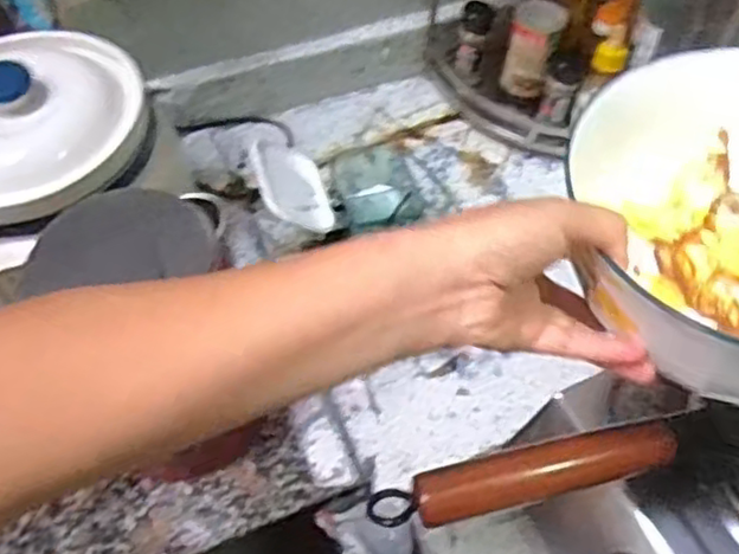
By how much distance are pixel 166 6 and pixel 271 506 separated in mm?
504

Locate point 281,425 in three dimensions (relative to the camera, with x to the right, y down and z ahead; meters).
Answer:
(-0.079, 0.133, 0.703)

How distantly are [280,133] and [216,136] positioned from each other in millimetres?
76

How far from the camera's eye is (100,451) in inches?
10.66

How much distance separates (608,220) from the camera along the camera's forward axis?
0.32 m

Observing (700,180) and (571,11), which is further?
(571,11)

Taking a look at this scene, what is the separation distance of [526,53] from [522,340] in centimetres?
59.8

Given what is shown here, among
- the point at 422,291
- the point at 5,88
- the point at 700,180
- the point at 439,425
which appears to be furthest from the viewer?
the point at 439,425

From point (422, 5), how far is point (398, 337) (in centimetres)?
71.4

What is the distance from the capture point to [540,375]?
29.58 inches

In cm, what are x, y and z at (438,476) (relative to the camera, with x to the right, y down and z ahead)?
(4.0, 11.3, 44.1)

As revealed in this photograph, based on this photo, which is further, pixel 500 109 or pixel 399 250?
pixel 500 109

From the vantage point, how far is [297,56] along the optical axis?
2.891 feet

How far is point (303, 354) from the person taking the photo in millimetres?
287

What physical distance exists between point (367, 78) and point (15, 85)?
0.46m

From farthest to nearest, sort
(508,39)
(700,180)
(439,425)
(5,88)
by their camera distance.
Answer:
1. (508,39)
2. (439,425)
3. (5,88)
4. (700,180)

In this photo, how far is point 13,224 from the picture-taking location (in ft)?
2.06

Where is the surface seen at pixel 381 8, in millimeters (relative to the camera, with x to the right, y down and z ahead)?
(16, -327, 908)

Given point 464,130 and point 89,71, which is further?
point 464,130

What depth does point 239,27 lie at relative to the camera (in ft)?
2.81

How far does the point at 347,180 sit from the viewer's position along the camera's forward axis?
866 mm

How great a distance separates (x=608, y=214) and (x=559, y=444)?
0.18 m

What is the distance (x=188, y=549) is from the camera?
0.65 metres
